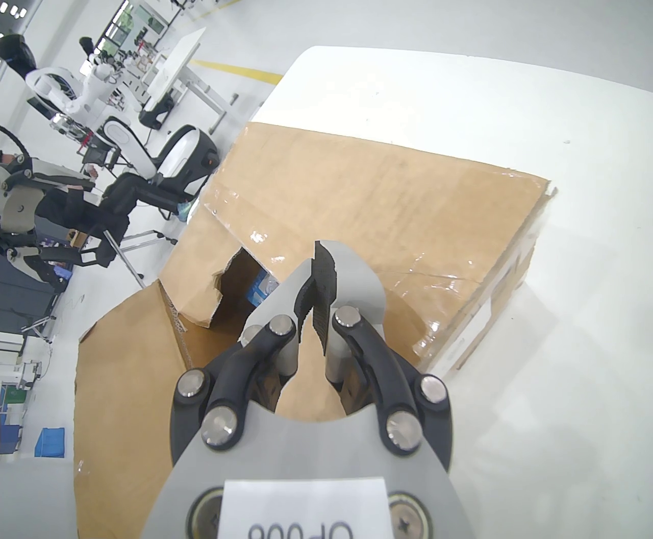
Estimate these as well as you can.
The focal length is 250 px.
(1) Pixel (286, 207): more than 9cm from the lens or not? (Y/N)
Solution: Y.
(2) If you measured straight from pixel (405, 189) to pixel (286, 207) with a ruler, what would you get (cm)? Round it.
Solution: 10
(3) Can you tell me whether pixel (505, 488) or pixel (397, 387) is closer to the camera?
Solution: pixel (397, 387)
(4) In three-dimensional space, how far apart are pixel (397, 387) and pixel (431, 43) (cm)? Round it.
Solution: 171
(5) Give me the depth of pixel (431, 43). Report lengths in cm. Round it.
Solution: 120
